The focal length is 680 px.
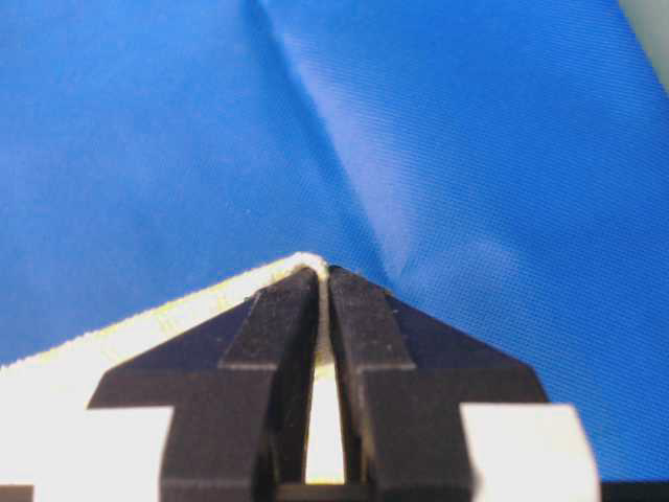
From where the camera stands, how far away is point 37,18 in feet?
0.871

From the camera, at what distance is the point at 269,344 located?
0.096 metres

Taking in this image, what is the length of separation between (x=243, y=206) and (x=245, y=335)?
0.150 metres

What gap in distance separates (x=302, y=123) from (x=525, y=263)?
9.6cm

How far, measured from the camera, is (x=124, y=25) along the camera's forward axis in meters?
0.265

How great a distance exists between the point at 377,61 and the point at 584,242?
10.3 cm

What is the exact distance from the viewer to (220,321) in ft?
0.354

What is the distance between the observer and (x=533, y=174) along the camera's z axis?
0.824 ft

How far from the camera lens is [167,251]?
0.792ft

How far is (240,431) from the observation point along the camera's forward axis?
2.84 inches

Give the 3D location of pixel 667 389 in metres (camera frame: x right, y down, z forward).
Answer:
(0.115, 0.044, 0.232)

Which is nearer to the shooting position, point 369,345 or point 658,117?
point 369,345

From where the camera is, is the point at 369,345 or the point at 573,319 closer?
the point at 369,345

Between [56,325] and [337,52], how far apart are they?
144mm

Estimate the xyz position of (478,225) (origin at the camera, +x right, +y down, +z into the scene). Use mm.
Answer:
(54, -13, 246)

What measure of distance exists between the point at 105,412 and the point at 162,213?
177 mm

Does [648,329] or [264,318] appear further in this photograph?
[648,329]

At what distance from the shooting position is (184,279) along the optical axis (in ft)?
0.784

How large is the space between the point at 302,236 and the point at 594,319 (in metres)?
0.107

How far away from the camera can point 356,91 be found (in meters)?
0.259

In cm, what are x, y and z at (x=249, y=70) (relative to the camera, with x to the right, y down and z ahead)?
(-3.1, -7.3, 26.0)
